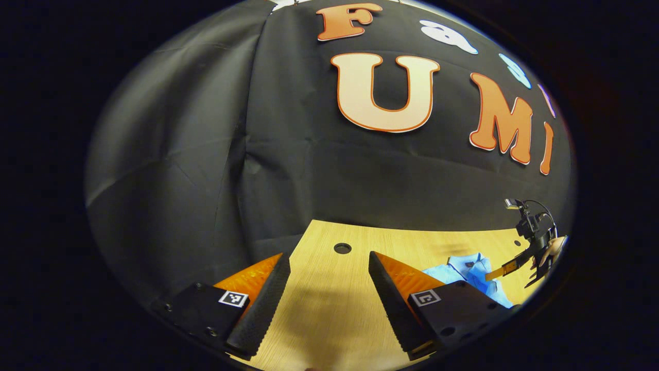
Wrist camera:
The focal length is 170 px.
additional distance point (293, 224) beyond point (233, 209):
7 inches
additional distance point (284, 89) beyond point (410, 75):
4 inches
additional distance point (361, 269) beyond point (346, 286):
2 inches
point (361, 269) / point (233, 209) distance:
17 inches
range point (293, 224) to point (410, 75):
28 inches
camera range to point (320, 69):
16 inches
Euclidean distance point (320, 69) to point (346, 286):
29 inches
